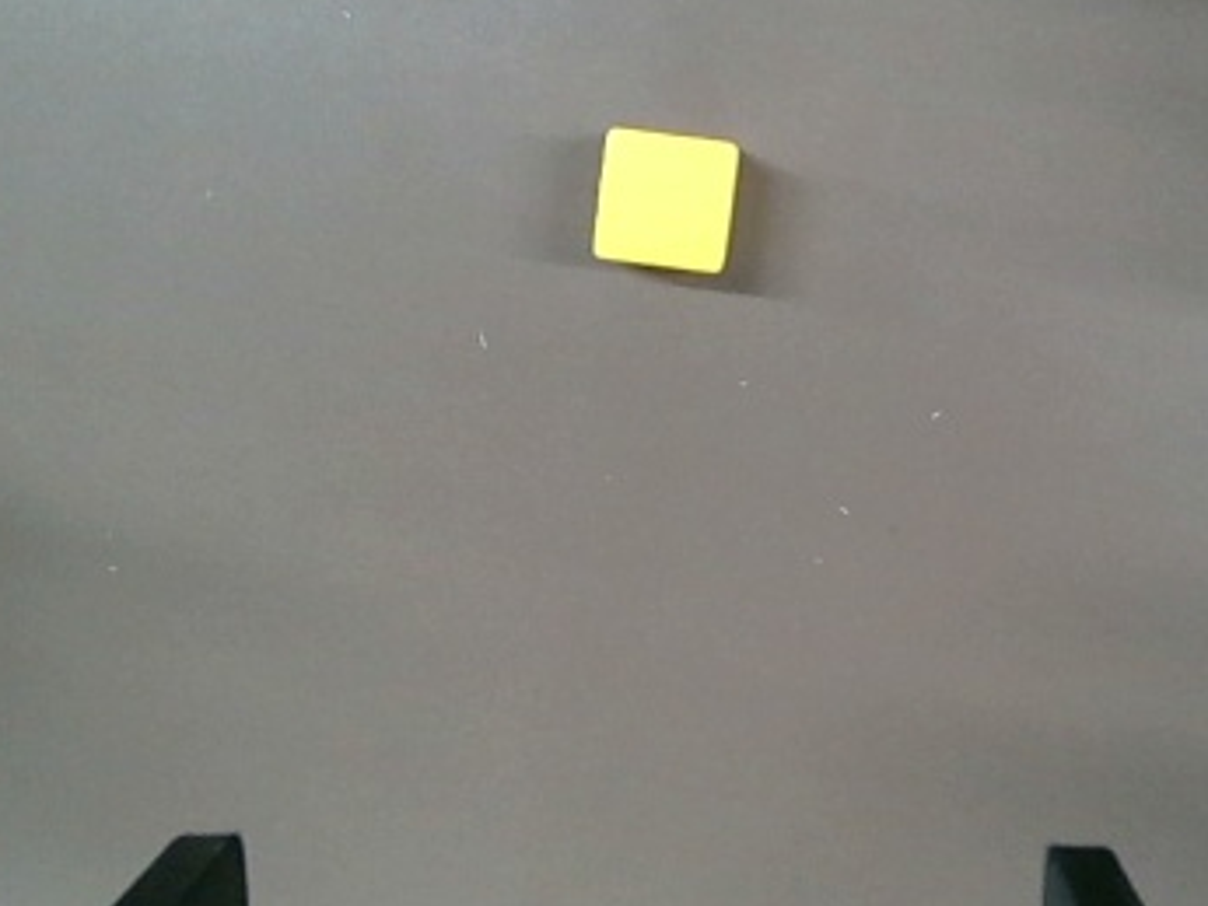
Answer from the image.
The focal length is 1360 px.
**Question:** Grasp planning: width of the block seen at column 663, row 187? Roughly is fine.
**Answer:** 2 inches

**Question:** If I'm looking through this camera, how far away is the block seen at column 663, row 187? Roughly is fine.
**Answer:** 20 inches

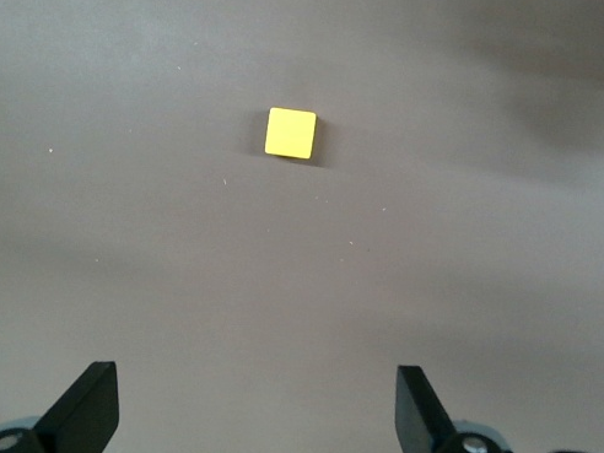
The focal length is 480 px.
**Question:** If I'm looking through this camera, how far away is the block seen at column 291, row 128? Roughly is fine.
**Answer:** 20 inches

